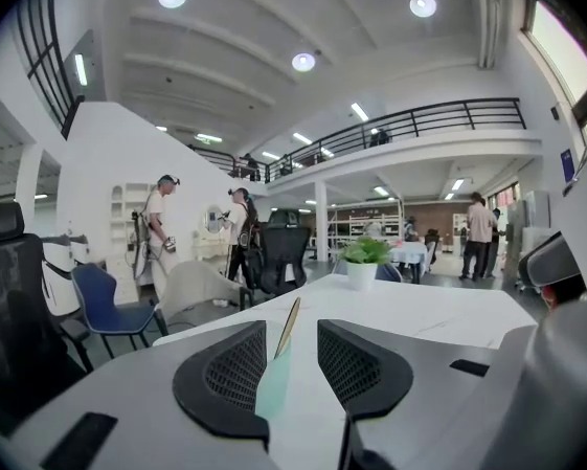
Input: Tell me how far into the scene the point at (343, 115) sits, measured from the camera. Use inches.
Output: The camera is 196.8 inches from the point at (343, 115).
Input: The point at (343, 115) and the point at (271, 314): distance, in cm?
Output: It's about 682.3 centimeters.
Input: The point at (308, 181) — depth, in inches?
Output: Approximately 168.7 inches.
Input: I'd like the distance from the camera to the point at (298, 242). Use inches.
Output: It's about 57.8 inches away.
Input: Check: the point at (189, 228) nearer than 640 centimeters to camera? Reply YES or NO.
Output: YES
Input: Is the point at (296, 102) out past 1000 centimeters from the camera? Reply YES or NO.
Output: NO
